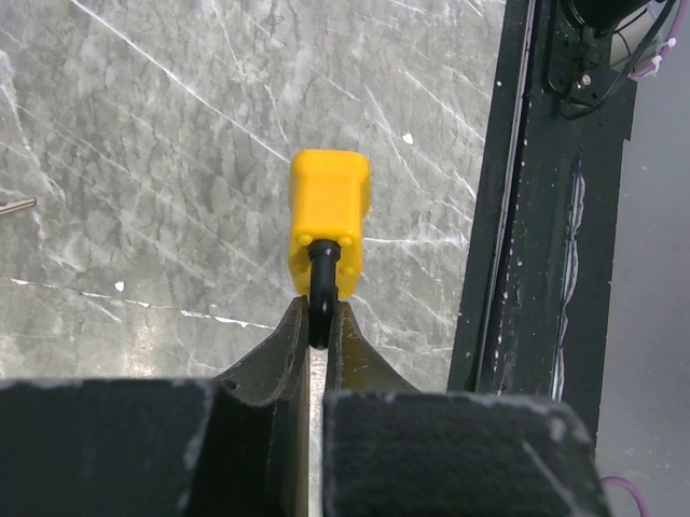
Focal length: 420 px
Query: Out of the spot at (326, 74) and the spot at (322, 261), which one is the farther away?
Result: The spot at (326, 74).
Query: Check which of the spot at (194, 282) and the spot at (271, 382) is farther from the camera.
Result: The spot at (194, 282).
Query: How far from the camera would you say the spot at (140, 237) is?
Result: About 0.283m.
